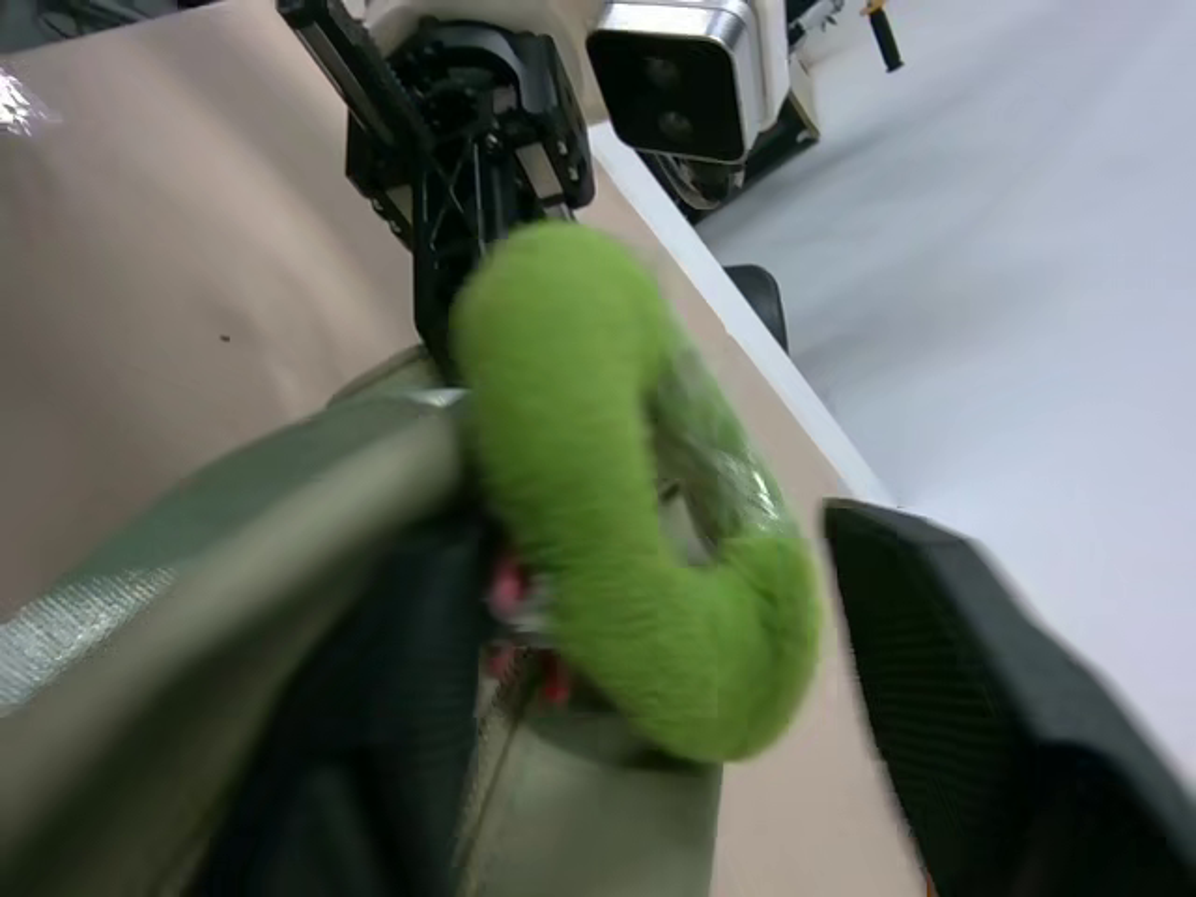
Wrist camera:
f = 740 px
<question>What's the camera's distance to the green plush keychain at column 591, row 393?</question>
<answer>9.2 centimeters</answer>
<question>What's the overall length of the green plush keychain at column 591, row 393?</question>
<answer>8.2 centimeters</answer>
